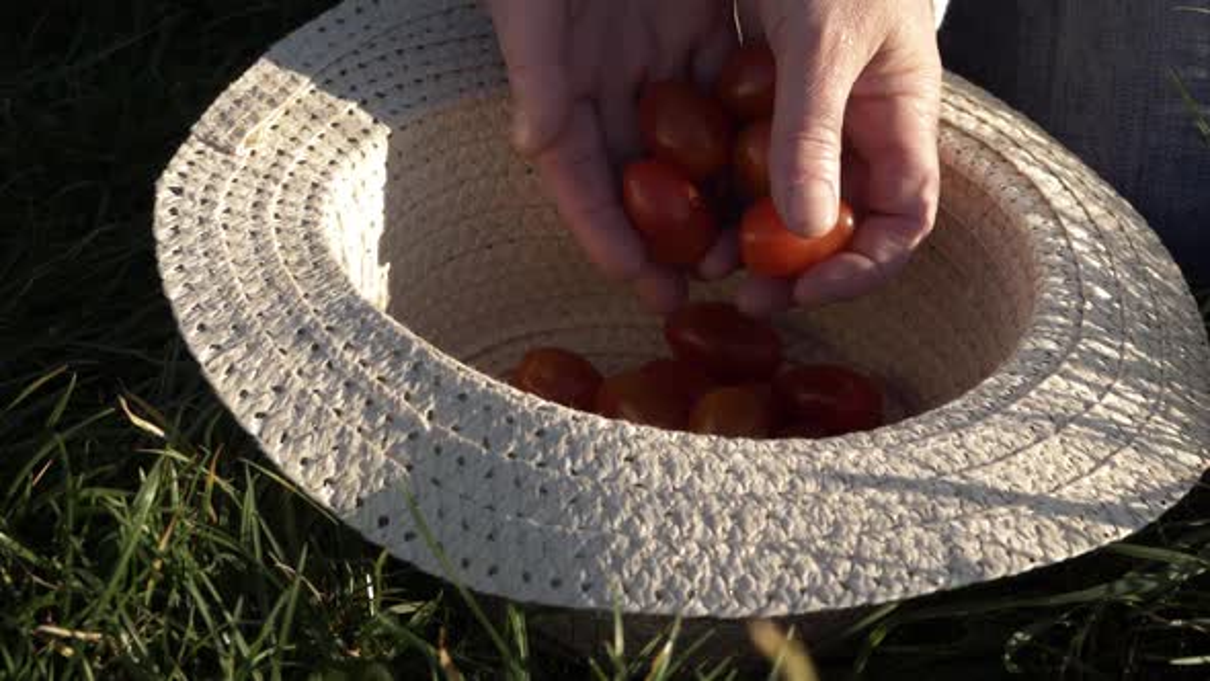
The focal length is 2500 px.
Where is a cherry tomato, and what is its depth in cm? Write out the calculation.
Position in the image: (788, 245)
Edge pixels: (741, 245), (852, 236)
Size in the image = √((852 - 741)² + (245 - 236)²) = 111 px
Real size ≈ 3.0 cm
Depth = focal length · real size / size in the image = 2500 · 3.0 / 111 = 67.6 cm
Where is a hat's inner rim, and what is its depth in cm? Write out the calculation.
Position in the image: (546, 292)
Edge pixels: (325, 218), (1026, 323)
Size in the image = √((1026 - 325)² + (323 - 218)²) = 709 px
Real size ≈ 20.6 cm
Depth = focal length · real size / size in the image = 2500 · 20.6 / 709 = 72.6 cm
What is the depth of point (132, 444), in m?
0.661
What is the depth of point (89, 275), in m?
0.731
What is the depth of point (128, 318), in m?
0.718
